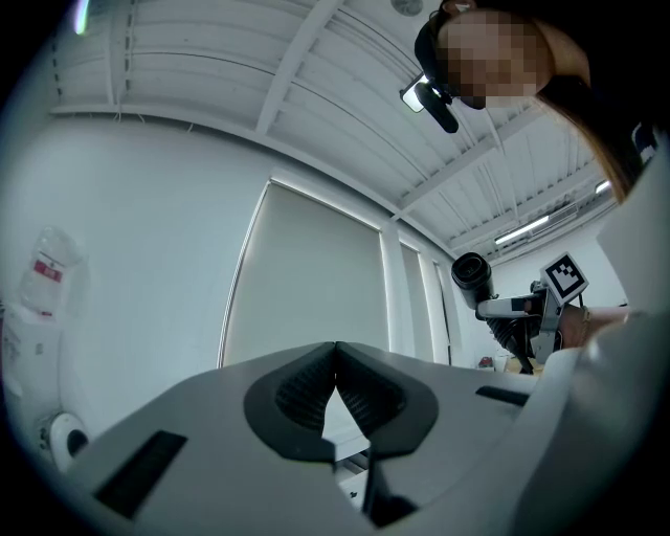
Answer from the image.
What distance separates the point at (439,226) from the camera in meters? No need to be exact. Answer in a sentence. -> I'd say 2.9 m.
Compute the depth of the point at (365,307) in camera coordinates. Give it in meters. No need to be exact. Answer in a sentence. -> Its depth is about 1.7 m.
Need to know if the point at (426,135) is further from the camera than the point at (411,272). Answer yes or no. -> No
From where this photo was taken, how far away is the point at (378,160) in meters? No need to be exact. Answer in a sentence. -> The point at (378,160) sits about 1.7 m away.
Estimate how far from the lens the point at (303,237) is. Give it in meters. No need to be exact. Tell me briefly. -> 1.5 m or so.
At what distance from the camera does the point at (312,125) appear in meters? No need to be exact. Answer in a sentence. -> The point at (312,125) sits about 1.3 m away.
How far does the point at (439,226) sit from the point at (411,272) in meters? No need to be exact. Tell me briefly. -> Looks like 1.3 m.
